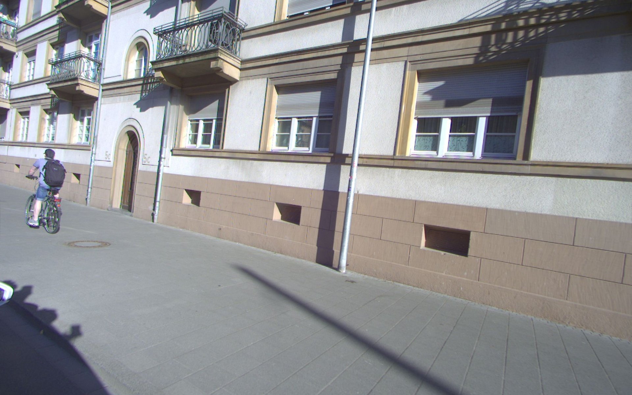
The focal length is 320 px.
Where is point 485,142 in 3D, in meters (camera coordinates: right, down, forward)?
(3.01, -1.10, 5.81)

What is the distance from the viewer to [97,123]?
1290 centimetres

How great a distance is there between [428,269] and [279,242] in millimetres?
3520

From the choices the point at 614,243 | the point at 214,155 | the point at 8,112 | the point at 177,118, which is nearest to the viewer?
the point at 614,243

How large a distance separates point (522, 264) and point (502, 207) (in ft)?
3.07

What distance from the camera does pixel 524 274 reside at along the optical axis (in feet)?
17.0

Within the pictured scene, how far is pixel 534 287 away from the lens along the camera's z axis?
5.11m

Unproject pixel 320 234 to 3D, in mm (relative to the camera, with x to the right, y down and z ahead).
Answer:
(61, 607, 7259)

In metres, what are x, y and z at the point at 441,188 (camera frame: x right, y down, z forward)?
(2.28, -0.32, 5.98)

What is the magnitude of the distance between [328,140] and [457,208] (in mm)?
3445

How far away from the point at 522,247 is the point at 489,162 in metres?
1.41

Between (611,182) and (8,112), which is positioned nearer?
(611,182)

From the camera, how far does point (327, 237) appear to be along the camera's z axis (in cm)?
711

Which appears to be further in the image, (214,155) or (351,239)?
(214,155)

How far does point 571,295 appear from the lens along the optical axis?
4.86 m

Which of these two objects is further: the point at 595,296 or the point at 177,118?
the point at 177,118

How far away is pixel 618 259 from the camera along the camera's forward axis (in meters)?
4.61

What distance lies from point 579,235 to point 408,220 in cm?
258

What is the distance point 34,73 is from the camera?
17009 millimetres

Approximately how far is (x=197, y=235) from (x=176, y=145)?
308 centimetres

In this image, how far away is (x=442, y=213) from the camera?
5.89m

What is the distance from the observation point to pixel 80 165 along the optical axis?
1373cm

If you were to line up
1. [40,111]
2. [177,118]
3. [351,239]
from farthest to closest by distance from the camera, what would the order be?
[40,111] → [177,118] → [351,239]
